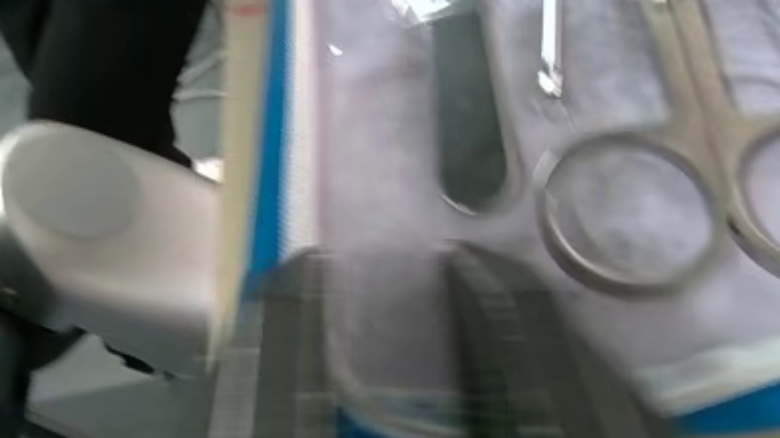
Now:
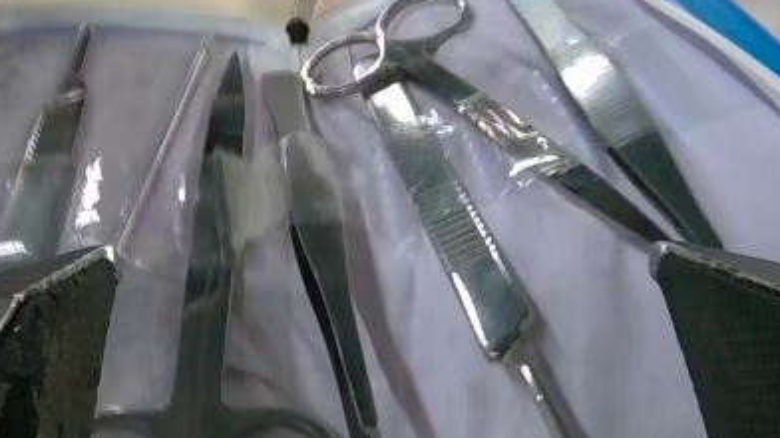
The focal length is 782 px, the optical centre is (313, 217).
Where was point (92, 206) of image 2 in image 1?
out of view
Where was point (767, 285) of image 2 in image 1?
on the gripper
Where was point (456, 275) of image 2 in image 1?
out of view
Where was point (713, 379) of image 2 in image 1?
on the gripper
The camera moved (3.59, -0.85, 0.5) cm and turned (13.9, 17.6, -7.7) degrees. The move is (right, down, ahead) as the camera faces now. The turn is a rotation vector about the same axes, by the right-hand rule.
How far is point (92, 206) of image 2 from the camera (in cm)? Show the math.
In image 1: out of view, so can't triangulate
Depth by eye: about 15.0 cm
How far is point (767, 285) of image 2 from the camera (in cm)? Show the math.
In image 1: it moves with the camera, so can't triangulate
Depth by eye: about 7.8 cm
